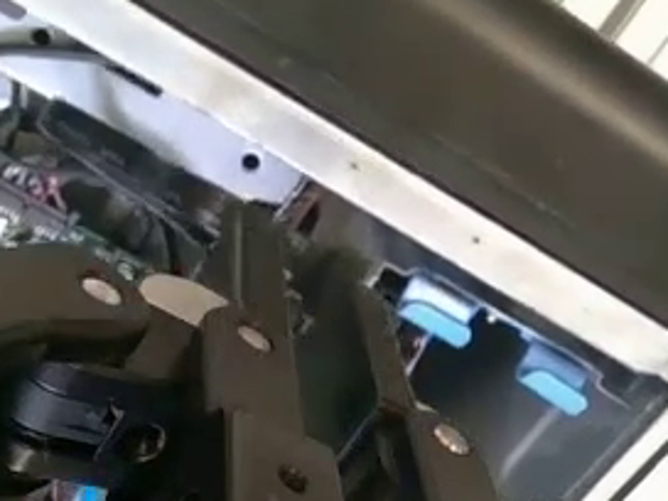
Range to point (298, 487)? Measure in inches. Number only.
3.7
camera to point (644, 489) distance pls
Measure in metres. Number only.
0.423
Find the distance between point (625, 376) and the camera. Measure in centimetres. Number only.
21.9
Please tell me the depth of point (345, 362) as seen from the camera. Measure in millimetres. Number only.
151
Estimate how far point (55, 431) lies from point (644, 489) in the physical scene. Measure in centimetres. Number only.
36.6
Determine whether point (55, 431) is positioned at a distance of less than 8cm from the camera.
Nope
